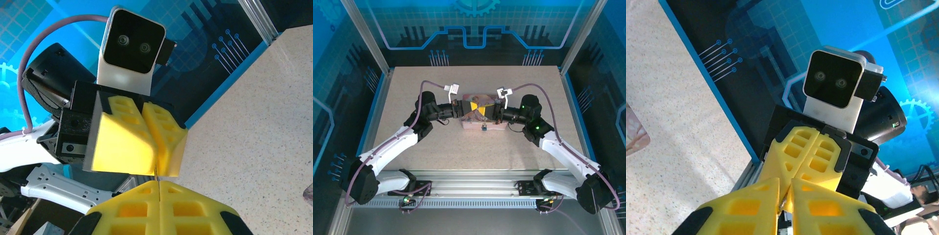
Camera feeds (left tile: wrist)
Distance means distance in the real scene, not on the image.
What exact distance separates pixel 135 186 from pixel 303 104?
0.59 metres

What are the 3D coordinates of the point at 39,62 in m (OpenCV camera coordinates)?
(-0.122, -0.059, 0.196)

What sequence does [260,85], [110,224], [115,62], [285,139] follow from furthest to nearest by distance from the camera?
[260,85], [285,139], [115,62], [110,224]

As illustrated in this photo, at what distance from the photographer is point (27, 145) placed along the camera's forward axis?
29.5cm

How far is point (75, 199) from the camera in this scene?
0.42 m

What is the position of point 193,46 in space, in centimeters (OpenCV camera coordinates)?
(13.7, -27.7, 72.4)

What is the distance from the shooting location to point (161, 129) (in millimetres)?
116

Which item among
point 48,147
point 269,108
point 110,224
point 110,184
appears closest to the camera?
point 110,224

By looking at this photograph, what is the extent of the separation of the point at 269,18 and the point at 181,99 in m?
0.45

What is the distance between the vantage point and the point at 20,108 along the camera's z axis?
66.1 cm

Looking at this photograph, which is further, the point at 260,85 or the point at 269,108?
the point at 260,85

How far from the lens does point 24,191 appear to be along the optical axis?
1.299 ft

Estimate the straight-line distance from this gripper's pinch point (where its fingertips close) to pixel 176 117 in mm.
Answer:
63

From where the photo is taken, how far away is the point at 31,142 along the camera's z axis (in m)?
0.29

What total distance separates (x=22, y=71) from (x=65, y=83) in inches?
2.27

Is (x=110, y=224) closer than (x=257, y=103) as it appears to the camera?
Yes

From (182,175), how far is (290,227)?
306 millimetres

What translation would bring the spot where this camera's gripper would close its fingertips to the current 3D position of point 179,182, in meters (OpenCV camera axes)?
(0.064, 0.155, 0.478)

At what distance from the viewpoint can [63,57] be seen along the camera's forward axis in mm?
211

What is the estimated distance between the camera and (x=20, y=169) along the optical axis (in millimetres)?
400

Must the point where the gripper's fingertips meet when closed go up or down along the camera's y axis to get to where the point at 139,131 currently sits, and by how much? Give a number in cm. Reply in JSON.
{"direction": "up", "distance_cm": 2.8}

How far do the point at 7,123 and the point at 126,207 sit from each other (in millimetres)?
783

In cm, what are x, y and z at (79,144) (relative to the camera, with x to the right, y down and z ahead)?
(-6.6, 2.1, 16.2)

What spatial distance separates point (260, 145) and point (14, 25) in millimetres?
783

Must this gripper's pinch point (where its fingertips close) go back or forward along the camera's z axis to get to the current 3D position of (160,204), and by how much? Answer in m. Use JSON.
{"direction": "back", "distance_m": 0.025}

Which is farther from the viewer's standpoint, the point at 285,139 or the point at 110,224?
the point at 285,139

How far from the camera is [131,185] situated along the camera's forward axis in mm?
756
